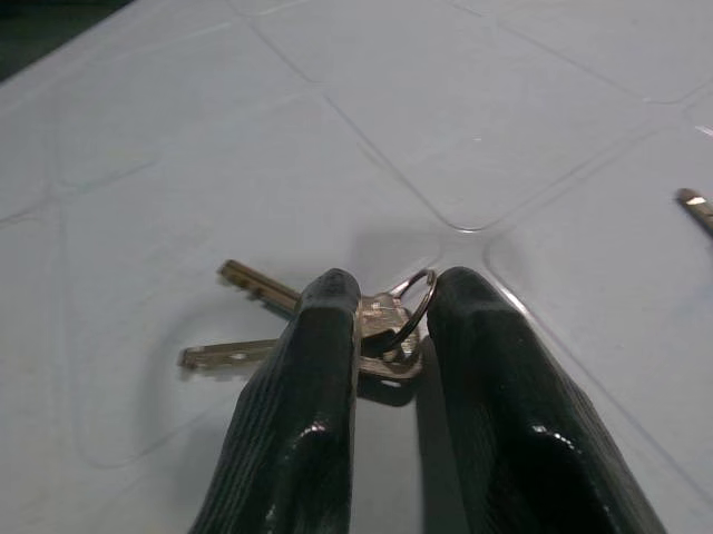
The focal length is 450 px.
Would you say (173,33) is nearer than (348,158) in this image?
No

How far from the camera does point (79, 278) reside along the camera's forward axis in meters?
0.127

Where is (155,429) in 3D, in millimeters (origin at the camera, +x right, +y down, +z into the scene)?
(-43, 36, 97)

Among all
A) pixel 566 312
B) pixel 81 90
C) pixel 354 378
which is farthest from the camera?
pixel 81 90

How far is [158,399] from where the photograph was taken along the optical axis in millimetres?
102

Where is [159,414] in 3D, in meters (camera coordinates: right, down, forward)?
(-0.043, 0.034, 0.099)

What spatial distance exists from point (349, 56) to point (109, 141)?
112 millimetres

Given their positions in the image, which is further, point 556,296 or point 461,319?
point 556,296

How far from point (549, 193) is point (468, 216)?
0.028m

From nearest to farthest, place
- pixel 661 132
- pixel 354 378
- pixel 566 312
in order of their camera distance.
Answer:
pixel 354 378, pixel 566 312, pixel 661 132

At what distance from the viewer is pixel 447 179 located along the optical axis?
0.146m

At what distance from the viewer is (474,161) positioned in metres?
0.151

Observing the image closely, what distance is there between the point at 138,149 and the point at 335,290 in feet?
0.379

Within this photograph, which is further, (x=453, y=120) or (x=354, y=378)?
(x=453, y=120)

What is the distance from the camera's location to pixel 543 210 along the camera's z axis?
13.3cm

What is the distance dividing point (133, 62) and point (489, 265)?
206 mm

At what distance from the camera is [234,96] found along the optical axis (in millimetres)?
194

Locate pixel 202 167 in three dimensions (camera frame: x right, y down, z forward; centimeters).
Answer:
(-5.4, -3.3, 15.9)

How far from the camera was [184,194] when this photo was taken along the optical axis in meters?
0.149

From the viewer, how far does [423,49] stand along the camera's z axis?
213 mm

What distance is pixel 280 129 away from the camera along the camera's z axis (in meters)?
0.173

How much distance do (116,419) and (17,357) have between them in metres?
0.035

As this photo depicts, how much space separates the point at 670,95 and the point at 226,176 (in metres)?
0.167
